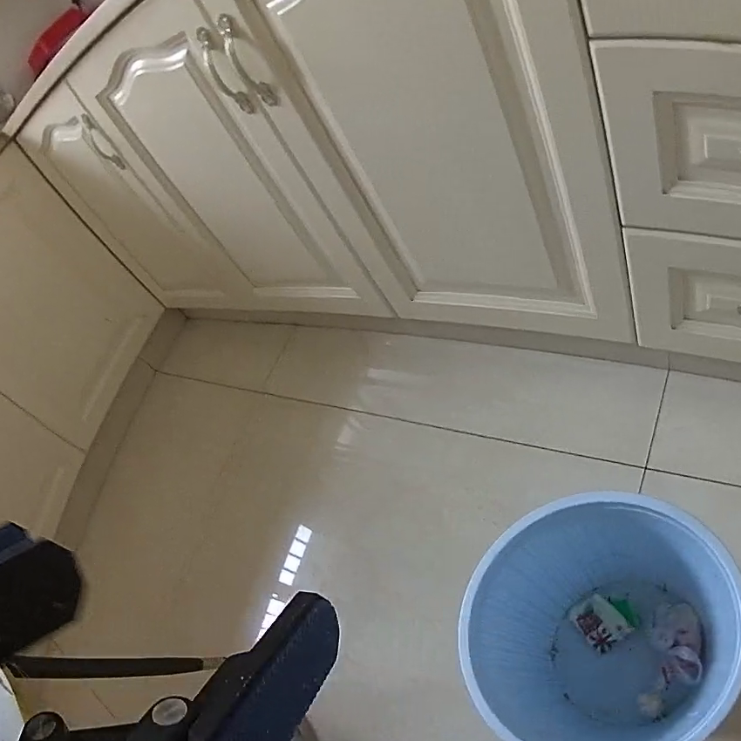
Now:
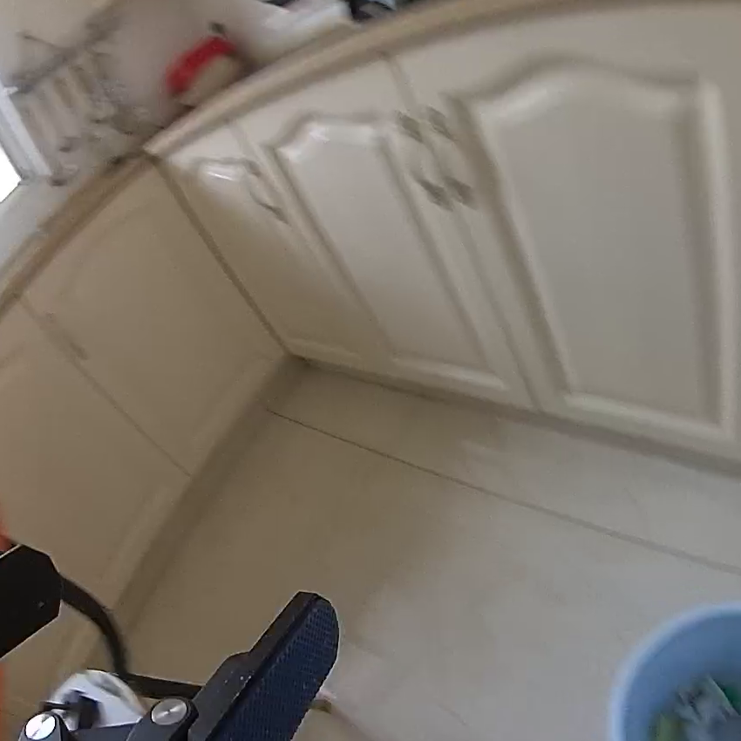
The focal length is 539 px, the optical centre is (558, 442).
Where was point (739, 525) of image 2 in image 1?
[624, 412]
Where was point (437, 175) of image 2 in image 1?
[242, 82]
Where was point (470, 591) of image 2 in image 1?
[345, 519]
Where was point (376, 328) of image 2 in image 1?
[230, 260]
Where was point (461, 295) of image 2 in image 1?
[294, 205]
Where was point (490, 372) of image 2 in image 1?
[343, 284]
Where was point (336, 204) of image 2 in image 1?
[166, 138]
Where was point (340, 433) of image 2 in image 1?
[216, 378]
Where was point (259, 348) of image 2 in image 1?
[136, 308]
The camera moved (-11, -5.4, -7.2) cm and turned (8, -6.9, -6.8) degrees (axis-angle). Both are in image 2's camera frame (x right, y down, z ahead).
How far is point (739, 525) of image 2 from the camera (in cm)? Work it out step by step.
Match in image 1: (624, 412)
Lens distortion: too large to triangulate
Depth ≈ 85.4 cm
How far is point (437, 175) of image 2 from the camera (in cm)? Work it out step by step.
Match in image 1: (242, 82)
Lens distortion: too large to triangulate
Depth ≈ 62.3 cm
